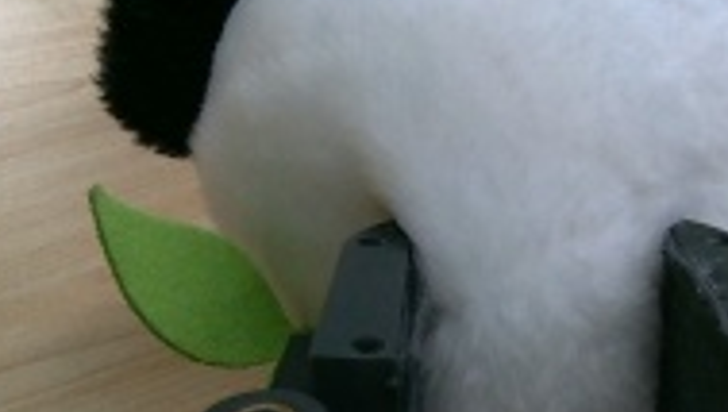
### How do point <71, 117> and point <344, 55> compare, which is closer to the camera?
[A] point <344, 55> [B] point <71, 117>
[A]

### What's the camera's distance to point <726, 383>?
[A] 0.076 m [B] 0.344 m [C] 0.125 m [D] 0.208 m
[A]

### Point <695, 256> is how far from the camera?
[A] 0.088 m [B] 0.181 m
[A]

